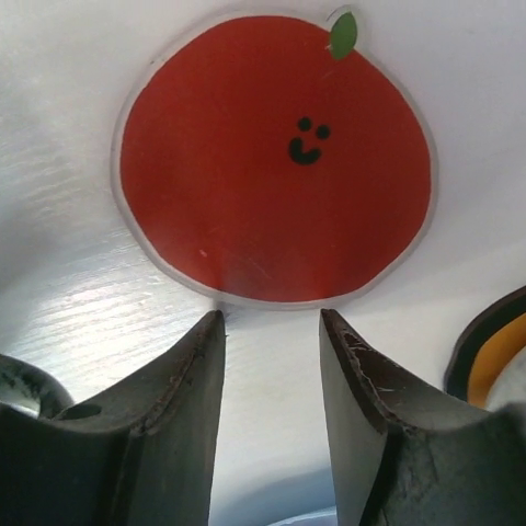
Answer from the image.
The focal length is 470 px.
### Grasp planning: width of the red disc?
8 cm

